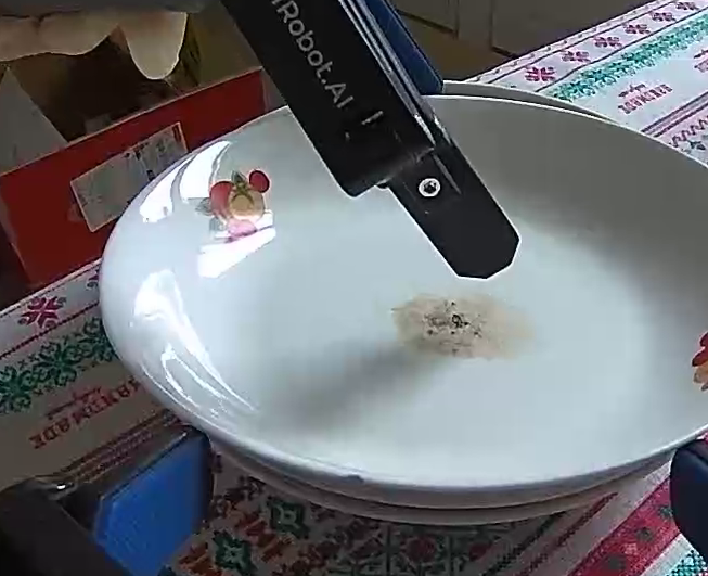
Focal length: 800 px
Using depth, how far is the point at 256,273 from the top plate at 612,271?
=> About 103 millimeters.
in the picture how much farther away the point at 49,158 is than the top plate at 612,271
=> About 514 millimeters.
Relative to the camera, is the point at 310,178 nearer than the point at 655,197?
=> No.
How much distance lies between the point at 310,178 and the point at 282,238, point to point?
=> About 24 millimeters.
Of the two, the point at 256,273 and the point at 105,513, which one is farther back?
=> The point at 256,273.
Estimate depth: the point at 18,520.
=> About 88 millimeters.
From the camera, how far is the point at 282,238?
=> About 249 millimeters.
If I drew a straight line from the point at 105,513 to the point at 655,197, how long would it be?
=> About 177 millimeters.
